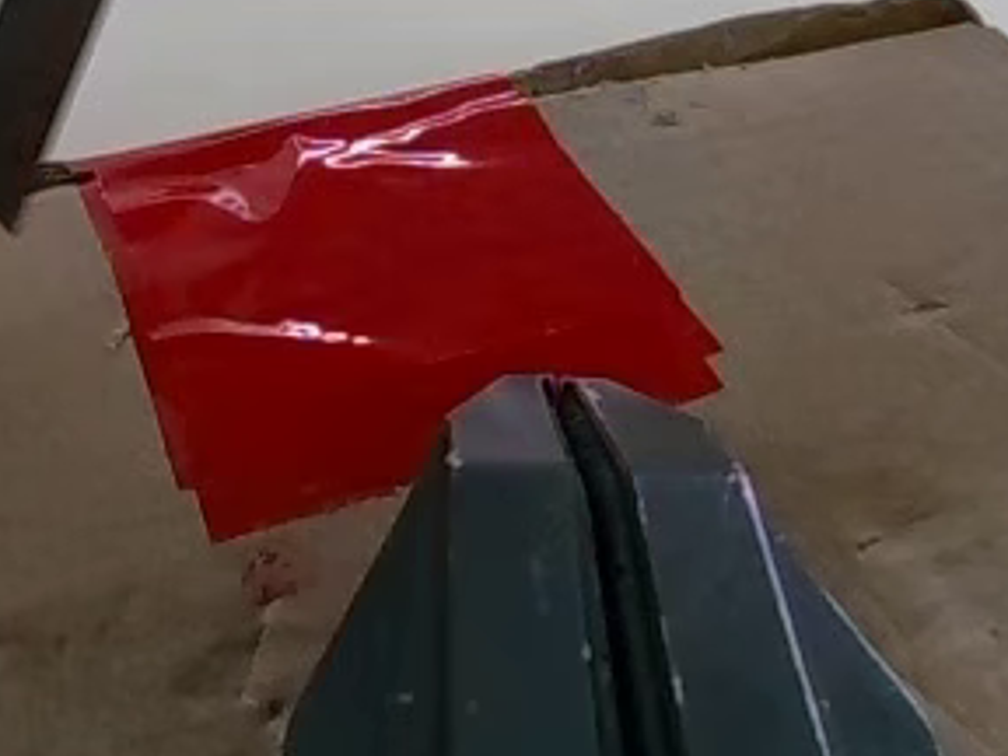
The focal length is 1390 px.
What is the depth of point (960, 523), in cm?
10.6
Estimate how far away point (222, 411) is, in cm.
10.8
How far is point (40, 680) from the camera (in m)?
0.094
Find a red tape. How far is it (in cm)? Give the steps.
Pixel: (337, 274)
Endpoints: (142, 354), (615, 212)
Span in the image = sqrt((615 - 142)**2 + (354 - 212)**2) = 494 px
Physical span ~ 4.7 cm
Depth = focal length * physical span / span in the image = 1390 * 4.7 / 494 = 13.2 cm
